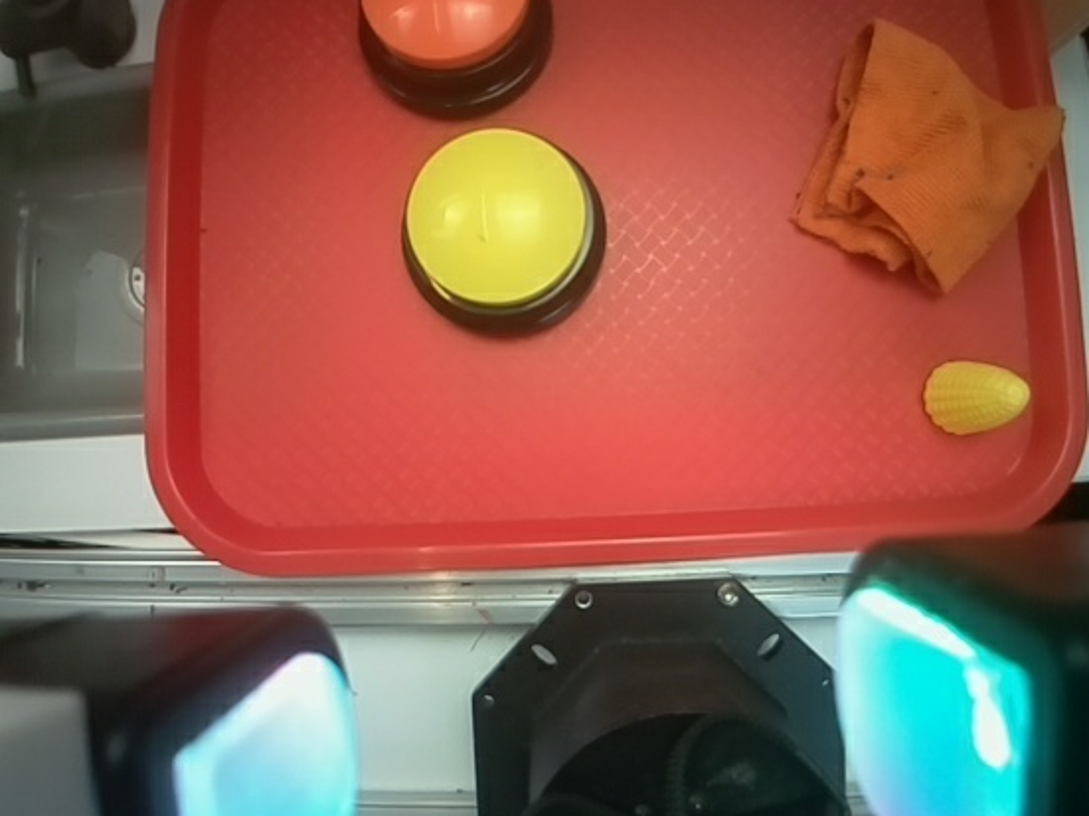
the yellow button - width: 8 centimeters
distance from the yellow button at (497, 220) to the orange rag at (921, 161): 18 centimeters
range to the red tray: 29 centimeters
